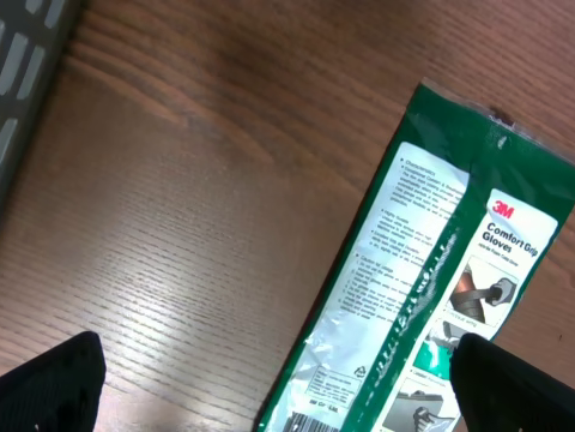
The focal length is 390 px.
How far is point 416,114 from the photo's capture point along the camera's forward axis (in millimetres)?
261

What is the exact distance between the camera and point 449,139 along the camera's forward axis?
26.3 cm

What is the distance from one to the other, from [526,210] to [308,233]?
0.151m

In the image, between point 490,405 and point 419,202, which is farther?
point 419,202

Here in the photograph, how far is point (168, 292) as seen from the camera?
9.96 inches

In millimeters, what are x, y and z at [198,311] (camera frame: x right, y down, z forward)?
(-60, 64, 258)

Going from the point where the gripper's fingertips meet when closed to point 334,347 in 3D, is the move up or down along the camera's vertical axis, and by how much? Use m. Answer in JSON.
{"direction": "down", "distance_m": 0.055}

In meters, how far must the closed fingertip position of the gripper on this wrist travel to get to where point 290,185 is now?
0.170

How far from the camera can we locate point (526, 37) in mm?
268

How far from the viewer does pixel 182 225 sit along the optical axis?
0.249 meters

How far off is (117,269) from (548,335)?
12.53 inches

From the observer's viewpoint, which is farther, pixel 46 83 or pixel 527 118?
pixel 527 118

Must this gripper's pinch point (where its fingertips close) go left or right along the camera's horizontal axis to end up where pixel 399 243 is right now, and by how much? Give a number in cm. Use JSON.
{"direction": "right", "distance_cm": 7.8}

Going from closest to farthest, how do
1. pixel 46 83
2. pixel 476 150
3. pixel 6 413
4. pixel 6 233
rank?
pixel 6 413 → pixel 46 83 → pixel 6 233 → pixel 476 150

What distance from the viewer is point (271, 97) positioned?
0.247 meters

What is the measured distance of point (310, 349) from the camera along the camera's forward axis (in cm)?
26.3

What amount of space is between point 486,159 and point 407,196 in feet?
0.201

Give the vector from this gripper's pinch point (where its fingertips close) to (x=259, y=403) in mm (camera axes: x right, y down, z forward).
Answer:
(-16, 99, 178)

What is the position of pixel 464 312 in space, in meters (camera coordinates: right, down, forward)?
(0.122, 0.067, 0.271)

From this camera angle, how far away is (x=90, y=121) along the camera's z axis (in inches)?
9.14

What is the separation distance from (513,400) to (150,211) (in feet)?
0.720

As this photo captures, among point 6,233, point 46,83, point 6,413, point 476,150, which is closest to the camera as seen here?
point 6,413

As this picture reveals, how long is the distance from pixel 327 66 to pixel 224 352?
201 mm

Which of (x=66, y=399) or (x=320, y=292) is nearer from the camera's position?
(x=66, y=399)

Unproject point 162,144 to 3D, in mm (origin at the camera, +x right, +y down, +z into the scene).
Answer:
(-78, -44, 240)

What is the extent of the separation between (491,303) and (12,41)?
0.310 metres

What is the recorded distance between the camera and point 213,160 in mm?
246
